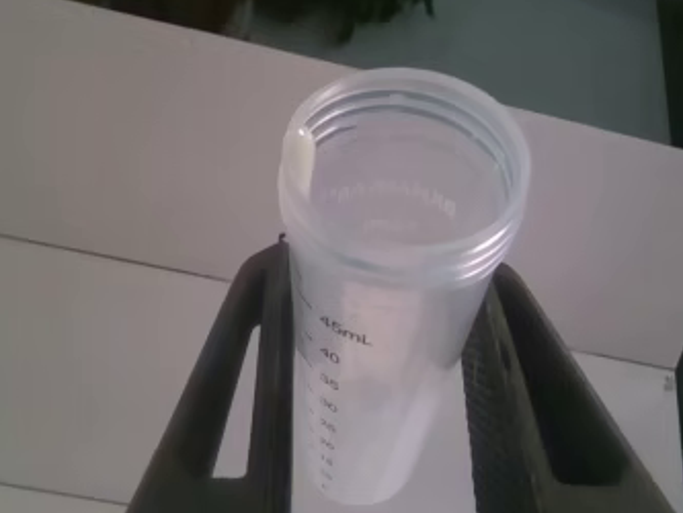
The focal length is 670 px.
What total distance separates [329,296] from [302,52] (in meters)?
3.768

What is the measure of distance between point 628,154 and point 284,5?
9.853ft

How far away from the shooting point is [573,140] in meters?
1.140

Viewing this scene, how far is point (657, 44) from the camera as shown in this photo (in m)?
4.356

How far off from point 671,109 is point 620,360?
3457mm

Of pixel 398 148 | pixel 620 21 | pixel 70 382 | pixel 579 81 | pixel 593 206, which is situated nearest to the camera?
pixel 398 148

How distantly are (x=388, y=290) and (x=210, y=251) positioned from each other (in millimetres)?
1095

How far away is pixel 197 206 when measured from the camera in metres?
1.140

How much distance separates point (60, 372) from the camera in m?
1.031

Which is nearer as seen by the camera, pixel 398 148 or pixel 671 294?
pixel 398 148

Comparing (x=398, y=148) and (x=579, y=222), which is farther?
(x=579, y=222)

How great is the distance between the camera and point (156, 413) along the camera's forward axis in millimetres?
1037

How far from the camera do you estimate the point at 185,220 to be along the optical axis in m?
1.146

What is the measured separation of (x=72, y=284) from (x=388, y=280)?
1.105 m

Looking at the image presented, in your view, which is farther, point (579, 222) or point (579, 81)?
point (579, 81)

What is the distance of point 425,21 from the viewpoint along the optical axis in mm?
3899

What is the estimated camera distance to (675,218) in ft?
3.960

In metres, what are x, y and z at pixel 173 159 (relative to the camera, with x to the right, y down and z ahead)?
(-0.280, -0.161, 1.113)

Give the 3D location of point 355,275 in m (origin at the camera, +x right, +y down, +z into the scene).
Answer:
(0.002, 0.003, 0.096)

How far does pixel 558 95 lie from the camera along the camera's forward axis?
388.8 cm

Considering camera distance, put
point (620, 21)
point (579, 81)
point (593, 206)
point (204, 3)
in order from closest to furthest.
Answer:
point (593, 206) < point (204, 3) < point (579, 81) < point (620, 21)

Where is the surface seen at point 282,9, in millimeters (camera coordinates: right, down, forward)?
(-333, -1364, 3774)

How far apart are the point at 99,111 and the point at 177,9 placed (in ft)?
8.087
